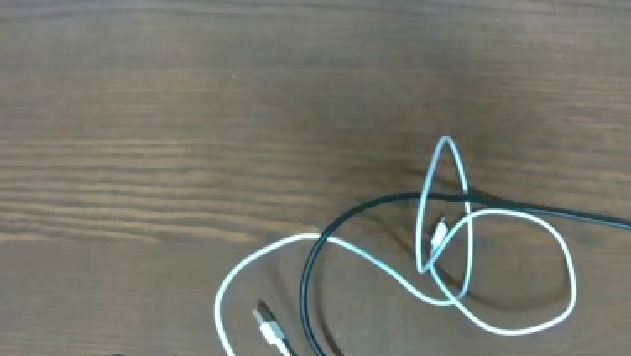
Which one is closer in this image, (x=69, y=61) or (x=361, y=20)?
(x=361, y=20)

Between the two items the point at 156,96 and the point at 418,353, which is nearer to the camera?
the point at 418,353

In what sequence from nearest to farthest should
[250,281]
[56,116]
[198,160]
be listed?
[250,281] < [198,160] < [56,116]

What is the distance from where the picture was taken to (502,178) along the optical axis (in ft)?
1.25

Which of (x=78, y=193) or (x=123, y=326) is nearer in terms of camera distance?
(x=123, y=326)

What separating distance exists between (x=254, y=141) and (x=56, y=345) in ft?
0.64

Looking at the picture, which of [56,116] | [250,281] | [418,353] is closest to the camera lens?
[418,353]

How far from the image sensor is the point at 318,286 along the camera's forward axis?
0.38m

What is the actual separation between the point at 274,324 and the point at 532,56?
0.920 ft

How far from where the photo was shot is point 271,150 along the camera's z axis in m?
0.42

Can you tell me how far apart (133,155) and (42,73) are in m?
0.12

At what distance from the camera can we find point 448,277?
0.36 m

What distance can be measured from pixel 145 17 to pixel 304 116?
17.0cm

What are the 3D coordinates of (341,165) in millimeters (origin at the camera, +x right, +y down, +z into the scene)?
(21, -9, 408)

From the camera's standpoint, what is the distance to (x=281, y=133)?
1.398ft

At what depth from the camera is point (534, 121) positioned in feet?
1.29

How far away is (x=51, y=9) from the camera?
50.7 centimetres

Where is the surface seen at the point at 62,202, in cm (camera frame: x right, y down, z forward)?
(-18.6, 1.9, 43.8)

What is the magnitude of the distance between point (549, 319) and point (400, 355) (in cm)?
10.3

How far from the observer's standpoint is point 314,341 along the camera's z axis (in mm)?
365

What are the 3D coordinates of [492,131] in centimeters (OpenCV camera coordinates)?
(13.3, -3.5, 39.6)

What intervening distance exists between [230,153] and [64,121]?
14.0 centimetres

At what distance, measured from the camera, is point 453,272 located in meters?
0.37
